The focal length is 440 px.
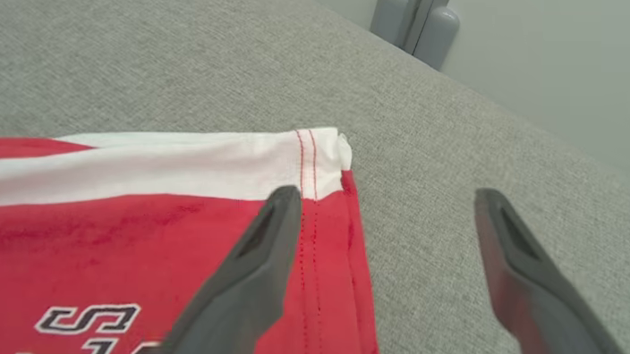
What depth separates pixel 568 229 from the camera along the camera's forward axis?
207 millimetres

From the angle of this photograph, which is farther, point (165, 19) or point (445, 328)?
point (165, 19)

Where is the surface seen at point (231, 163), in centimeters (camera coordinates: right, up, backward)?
(-3.1, 0.5, -17.6)

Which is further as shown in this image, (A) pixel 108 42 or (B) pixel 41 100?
(A) pixel 108 42

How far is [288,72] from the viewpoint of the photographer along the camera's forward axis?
237 mm

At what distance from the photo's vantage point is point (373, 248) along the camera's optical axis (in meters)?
0.18

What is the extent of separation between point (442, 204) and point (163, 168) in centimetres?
12.0

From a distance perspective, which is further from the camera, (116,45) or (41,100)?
(116,45)

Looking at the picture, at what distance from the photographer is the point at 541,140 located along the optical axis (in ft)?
0.82

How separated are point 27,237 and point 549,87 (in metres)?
0.53

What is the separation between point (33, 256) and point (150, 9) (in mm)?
152

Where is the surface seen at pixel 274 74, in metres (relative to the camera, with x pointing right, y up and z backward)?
(-0.021, 0.054, -0.234)

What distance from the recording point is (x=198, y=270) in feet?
0.50

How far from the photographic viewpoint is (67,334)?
138 mm

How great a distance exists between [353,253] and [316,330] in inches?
1.50

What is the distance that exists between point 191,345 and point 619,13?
0.51m

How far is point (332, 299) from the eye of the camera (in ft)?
0.51

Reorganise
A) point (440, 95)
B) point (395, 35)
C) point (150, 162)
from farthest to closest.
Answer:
point (395, 35) → point (440, 95) → point (150, 162)

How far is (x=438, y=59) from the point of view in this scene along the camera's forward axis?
56.6 centimetres

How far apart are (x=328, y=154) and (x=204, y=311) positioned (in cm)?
12.3

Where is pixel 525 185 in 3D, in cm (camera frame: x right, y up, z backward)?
(11.0, -0.5, -22.0)

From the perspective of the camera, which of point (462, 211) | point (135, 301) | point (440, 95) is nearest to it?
point (135, 301)

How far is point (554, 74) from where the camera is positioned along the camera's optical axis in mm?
492
